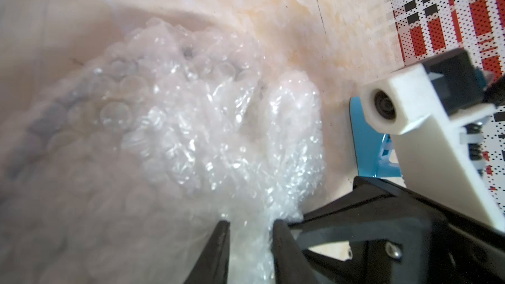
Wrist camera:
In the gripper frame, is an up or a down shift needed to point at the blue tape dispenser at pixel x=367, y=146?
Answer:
down
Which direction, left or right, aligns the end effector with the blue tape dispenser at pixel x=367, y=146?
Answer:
right
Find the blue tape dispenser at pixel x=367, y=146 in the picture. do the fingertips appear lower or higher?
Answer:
lower
